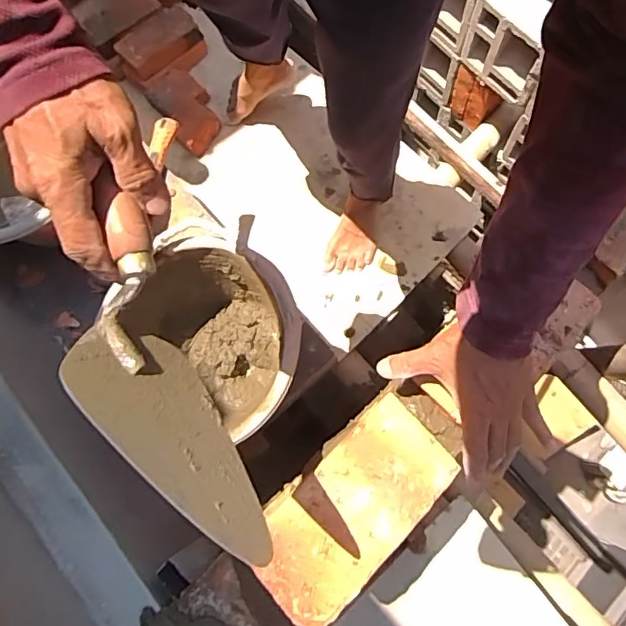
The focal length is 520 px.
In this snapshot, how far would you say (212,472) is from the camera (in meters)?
0.34

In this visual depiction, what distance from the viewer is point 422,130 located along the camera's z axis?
3.959 feet

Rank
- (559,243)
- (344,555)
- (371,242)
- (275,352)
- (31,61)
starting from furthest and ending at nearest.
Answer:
(371,242) → (275,352) → (344,555) → (559,243) → (31,61)

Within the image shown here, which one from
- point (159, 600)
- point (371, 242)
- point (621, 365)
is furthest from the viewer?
point (371, 242)

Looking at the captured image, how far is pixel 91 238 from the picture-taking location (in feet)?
1.08

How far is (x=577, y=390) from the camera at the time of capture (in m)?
1.05

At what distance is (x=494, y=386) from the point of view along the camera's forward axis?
17.13 inches

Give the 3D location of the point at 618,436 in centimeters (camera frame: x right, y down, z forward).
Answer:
(60.6, 24.6, 98.5)

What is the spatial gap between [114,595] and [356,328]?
2.011 ft

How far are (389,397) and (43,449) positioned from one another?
0.37m

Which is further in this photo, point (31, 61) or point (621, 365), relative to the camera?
point (621, 365)

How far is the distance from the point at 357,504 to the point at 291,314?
251 mm

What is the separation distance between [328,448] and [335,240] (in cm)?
62.3

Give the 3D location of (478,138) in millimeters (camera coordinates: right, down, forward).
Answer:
(420, -444, 1225)

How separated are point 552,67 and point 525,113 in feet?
2.79

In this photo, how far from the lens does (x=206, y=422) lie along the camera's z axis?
0.36 metres

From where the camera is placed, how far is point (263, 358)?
777mm

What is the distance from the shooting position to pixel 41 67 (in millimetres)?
293

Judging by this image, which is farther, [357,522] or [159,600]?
[159,600]

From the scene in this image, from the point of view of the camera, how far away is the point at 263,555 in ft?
1.05

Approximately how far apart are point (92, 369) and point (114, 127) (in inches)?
5.59

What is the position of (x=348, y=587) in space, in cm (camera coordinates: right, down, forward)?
(3.4, 22.9, 47.0)
